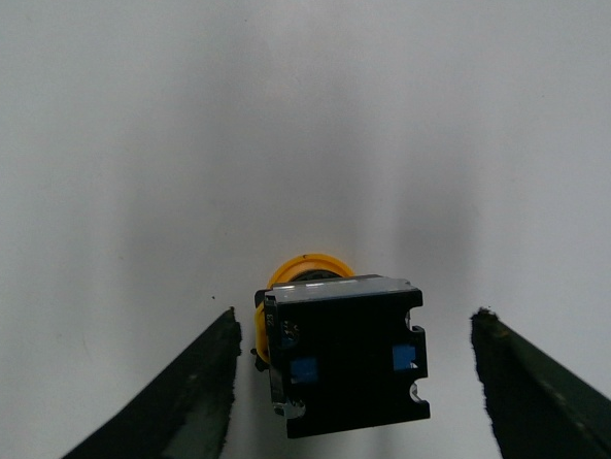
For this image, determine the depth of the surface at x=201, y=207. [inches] It's about 6.3 inches away.
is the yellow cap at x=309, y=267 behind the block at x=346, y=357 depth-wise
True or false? True
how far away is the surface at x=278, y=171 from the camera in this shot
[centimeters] Close to 16.5 centimeters.
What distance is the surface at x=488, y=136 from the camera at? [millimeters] Around 177 millimeters.
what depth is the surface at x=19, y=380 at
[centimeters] Roughly 15.1 centimeters.
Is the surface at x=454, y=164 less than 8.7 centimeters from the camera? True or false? False
